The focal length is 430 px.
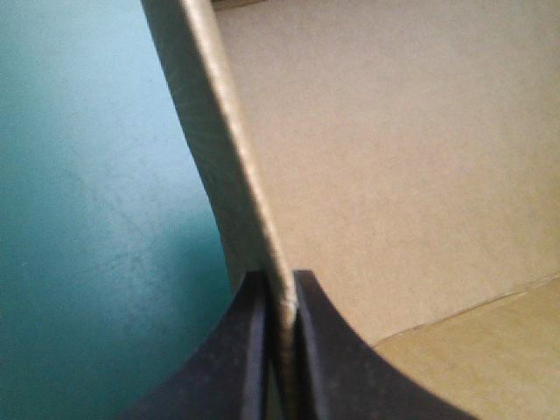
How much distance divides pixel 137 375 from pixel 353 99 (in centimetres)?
25.7

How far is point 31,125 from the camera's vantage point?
35.2cm

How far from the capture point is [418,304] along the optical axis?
20.8cm

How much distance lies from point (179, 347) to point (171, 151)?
0.527ft

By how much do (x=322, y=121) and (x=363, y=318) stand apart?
0.09 metres

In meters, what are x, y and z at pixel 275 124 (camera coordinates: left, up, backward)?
(0.001, 0.028, -0.187)

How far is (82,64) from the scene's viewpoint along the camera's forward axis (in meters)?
0.38

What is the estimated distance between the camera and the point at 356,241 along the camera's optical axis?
0.652 feet

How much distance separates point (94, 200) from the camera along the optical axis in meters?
0.35

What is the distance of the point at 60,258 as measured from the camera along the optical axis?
13.04 inches

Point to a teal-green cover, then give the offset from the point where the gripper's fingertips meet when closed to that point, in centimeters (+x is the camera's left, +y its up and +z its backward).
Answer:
(87, 219), offset (15.0, 0.7, -22.4)

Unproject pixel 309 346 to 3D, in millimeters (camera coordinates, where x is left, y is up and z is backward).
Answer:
(-6, -29, -79)

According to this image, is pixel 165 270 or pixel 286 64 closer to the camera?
pixel 286 64

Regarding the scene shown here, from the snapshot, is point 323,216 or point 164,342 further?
point 164,342

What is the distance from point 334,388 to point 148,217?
31.2 centimetres

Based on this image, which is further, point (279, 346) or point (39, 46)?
point (39, 46)

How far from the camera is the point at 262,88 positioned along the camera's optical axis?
185 mm

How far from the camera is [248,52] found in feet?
0.60
